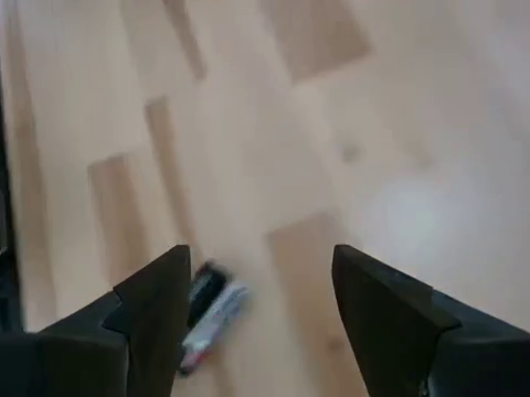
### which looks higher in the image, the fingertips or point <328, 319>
the fingertips

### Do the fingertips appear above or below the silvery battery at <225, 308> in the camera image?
above

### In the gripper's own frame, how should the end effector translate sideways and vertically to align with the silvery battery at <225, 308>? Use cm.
1.1 to the left; 5.5 down

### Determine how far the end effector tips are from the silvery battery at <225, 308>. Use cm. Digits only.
7.5

